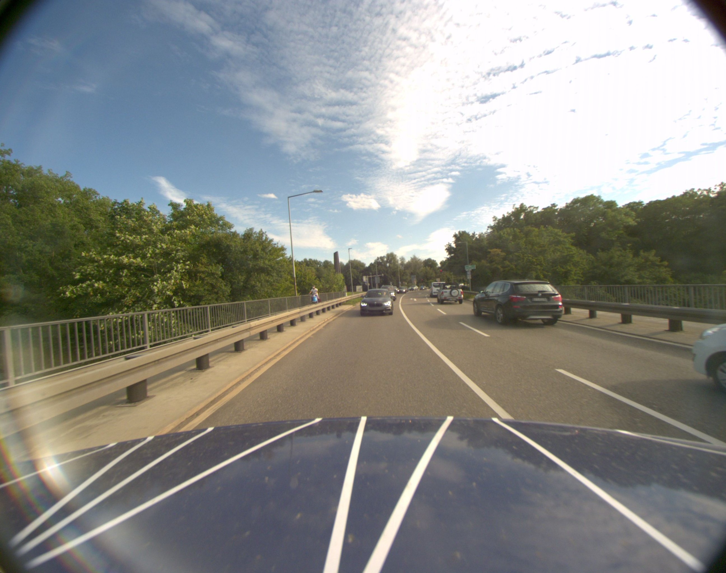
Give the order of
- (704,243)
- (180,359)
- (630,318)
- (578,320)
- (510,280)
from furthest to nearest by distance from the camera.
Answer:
(704,243)
(510,280)
(578,320)
(630,318)
(180,359)

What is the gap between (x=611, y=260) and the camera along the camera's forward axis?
32900 millimetres

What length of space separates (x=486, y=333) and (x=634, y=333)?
3.88m

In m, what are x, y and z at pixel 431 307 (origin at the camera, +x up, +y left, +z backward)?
(-1.32, -4.80, -18.22)

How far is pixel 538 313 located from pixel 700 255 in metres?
54.8

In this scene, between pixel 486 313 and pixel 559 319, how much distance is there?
304cm

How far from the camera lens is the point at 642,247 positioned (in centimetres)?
4766

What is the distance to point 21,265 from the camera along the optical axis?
830 inches

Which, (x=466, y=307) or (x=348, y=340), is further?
(x=466, y=307)

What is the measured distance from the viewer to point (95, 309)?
16.3 meters

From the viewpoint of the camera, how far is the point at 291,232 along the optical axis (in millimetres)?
18931

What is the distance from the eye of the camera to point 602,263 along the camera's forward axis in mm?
33208

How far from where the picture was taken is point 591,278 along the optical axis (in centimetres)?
3403

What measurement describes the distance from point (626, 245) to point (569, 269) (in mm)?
23369

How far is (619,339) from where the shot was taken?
276 inches

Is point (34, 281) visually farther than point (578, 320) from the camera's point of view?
Yes

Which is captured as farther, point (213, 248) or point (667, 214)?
point (667, 214)

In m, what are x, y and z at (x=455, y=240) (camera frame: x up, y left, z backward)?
(11.32, -20.94, -58.60)

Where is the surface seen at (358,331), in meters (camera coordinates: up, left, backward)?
(-1.55, 0.22, -9.44)

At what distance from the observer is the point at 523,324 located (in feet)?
32.6

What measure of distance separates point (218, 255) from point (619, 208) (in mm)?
61898

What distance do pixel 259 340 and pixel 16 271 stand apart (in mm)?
29721

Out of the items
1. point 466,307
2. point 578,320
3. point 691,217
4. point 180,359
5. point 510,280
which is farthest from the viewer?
point 691,217
